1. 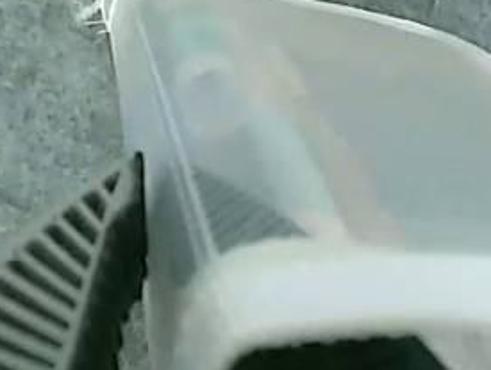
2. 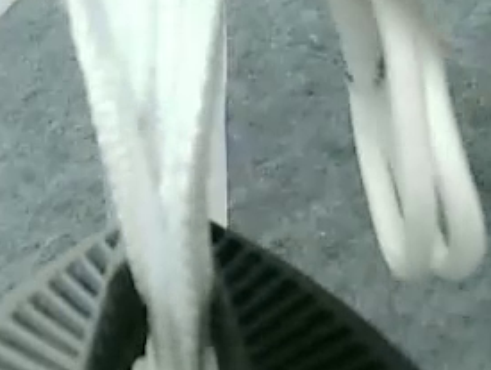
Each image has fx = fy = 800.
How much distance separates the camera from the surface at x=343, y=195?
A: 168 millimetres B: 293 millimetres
B
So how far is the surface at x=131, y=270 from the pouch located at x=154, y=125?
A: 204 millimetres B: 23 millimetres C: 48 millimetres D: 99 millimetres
B
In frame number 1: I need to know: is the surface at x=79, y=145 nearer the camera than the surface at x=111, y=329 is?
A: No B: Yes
A
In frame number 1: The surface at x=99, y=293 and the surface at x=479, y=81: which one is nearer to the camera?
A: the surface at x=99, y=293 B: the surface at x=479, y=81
A
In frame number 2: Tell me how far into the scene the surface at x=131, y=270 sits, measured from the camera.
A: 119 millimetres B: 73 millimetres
A
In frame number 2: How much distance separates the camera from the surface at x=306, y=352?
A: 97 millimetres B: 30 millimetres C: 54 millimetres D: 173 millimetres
A
